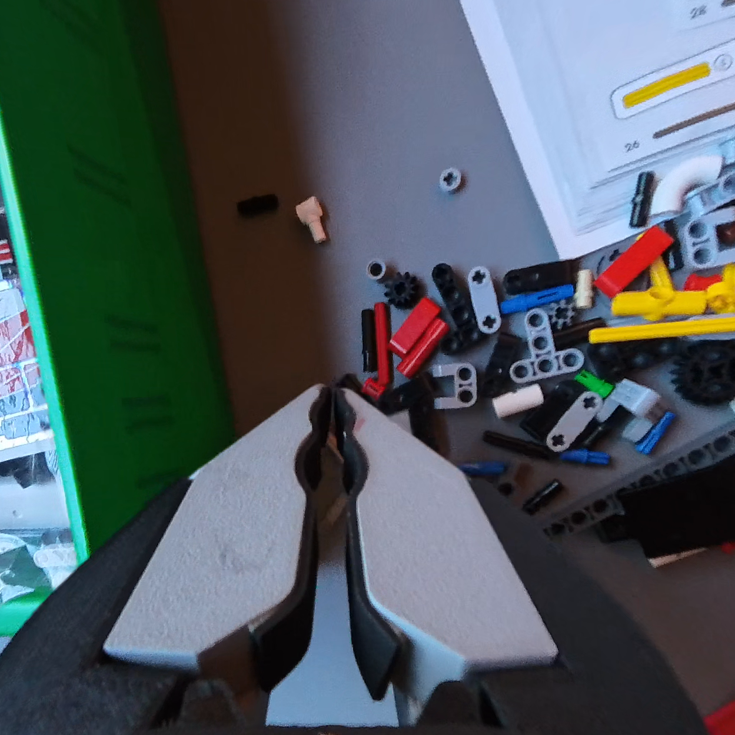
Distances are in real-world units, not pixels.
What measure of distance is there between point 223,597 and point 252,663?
10 mm

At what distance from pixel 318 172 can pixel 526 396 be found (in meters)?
0.12

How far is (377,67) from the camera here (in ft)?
0.64

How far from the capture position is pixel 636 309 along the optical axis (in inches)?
6.38

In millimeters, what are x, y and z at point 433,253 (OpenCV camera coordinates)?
(24, -40, 188)

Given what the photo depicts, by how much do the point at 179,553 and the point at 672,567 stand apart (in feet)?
0.56

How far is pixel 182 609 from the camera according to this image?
2.51 inches

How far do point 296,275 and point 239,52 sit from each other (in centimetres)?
9.1

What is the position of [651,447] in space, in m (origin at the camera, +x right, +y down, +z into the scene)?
(0.096, 0.030, 0.167)

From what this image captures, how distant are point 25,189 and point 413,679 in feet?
0.42

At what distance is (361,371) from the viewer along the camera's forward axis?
0.19 metres

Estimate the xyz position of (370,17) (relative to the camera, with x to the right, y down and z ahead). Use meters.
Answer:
(0.000, -0.125, 0.197)

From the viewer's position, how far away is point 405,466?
0.10 metres

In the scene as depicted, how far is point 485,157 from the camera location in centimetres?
18.5

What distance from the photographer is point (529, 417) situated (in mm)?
171

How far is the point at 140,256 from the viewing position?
155 mm

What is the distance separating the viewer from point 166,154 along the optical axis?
0.19 m
